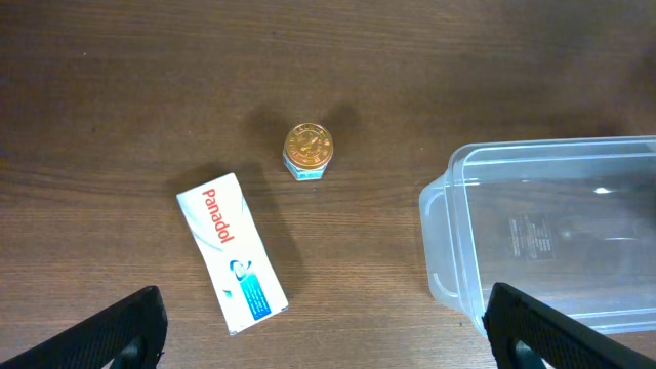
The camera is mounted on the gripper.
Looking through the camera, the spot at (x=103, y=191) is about 30 cm away.
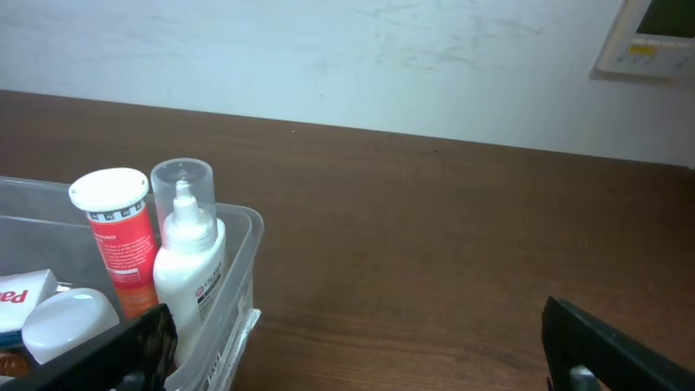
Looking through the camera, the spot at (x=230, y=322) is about 19 cm away.
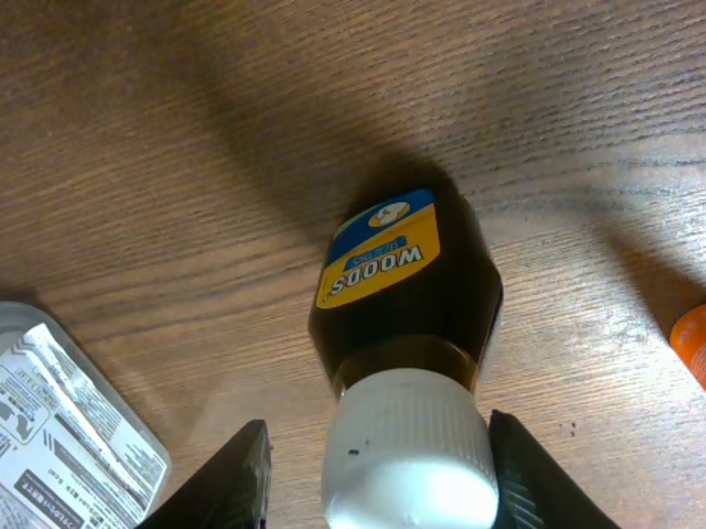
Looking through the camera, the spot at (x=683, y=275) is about 18 cm away.
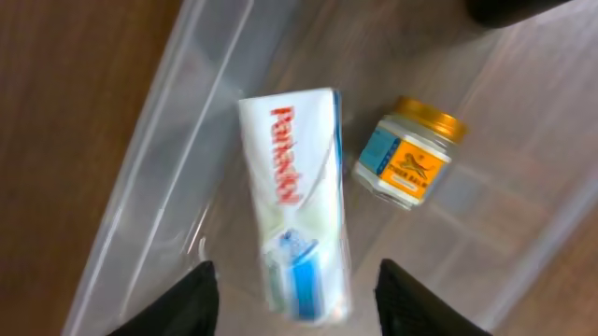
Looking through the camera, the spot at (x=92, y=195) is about 21 cm away.
